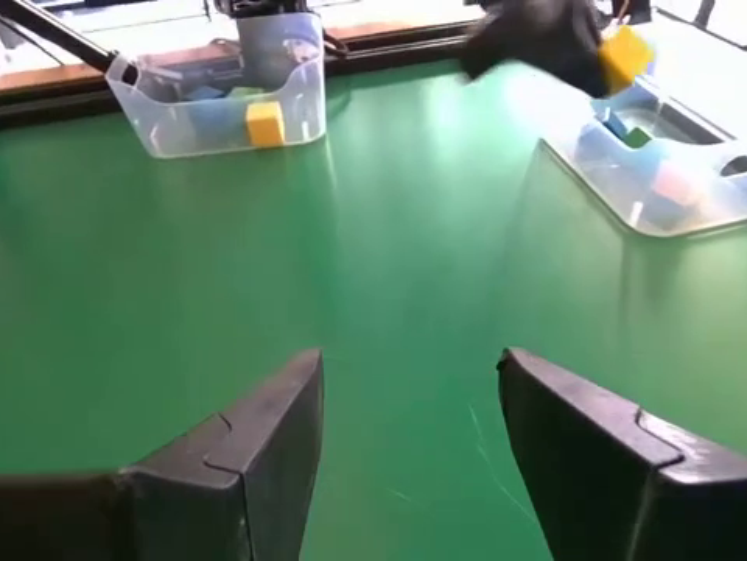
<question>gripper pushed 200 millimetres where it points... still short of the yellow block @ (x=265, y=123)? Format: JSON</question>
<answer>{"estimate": true}</answer>
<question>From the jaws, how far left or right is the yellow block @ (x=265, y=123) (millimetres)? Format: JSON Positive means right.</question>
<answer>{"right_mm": -116}</answer>
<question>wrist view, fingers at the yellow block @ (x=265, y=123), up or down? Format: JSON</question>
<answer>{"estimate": "up"}</answer>
